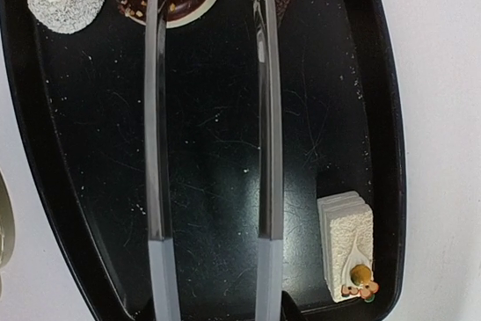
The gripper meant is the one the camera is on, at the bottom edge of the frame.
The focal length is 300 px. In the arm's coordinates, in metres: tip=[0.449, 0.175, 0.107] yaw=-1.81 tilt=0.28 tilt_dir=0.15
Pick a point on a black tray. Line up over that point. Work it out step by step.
Black tray: pixel (76, 83)
Spot straight below the gripper: (237, 199)
Error right in the image ≈ -0.110 m
Error up in the image ≈ 0.081 m
Image right, in the arm's axes = (cos(yaw), sin(yaw)) = (cos(-1.81), sin(-1.81)) = (-0.237, -0.972)
Image up, in the arm's axes = (-sin(yaw), cos(yaw)) = (0.972, -0.237)
Move = error right × image right + error up × image up = -0.110 × (-0.237, -0.972) + 0.081 × (0.972, -0.237) = (0.105, 0.088) m
Goal = tip + move = (0.449, 0.175) + (0.105, 0.088) = (0.554, 0.263) m
Distance to move = √(0.105² + 0.088²) = 0.137 m
Lined up already (within 0.02 m)? 0.137 ≥ 0.02, so no
